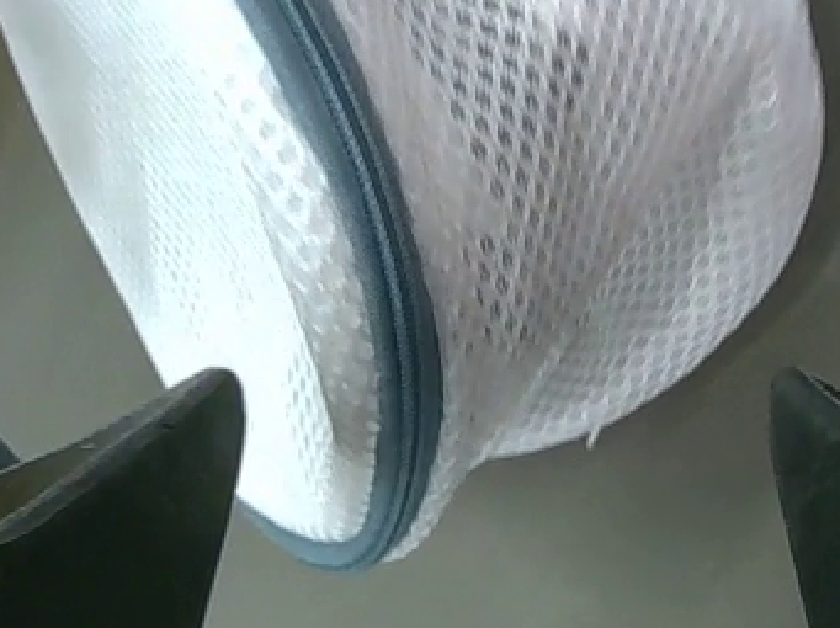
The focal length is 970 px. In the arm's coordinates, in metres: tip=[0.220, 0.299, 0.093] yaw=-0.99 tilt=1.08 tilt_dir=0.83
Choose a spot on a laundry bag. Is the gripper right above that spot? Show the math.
Laundry bag: at (417, 67)
Going straight down, the gripper lands at: (505, 392)
Error right in the image: about -0.001 m
Error up in the image: about 0.044 m
Image right, in the arm's axes = (cos(yaw), sin(yaw)) = (cos(-0.99), sin(-0.99)) = (0.549, -0.836)
Image up, in the arm's axes = (-sin(yaw), cos(yaw)) = (0.836, 0.549)
Move = error right * image right + error up * image up = -0.001 * (0.549, -0.836) + 0.044 * (0.836, 0.549) = (0.036, 0.025) m
Goal = tip + move = (0.220, 0.299) + (0.036, 0.025) = (0.256, 0.324) m
Distance to move = sqrt(0.036^2 + 0.025^2) = 0.044 m
Lined up (within 0.02 m)? 0.044 >= 0.02, so no
